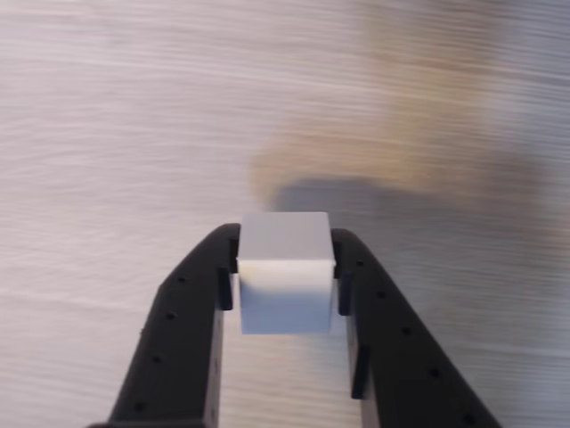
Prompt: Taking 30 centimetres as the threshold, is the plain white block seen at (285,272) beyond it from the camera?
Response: No

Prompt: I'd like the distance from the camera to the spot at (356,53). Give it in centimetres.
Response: 14.8 centimetres

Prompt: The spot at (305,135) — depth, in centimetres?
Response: 15.8 centimetres

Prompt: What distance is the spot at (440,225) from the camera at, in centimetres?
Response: 15.2 centimetres

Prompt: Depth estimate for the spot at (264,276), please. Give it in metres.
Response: 0.111 metres

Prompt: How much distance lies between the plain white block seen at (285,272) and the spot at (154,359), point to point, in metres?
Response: 0.047 metres

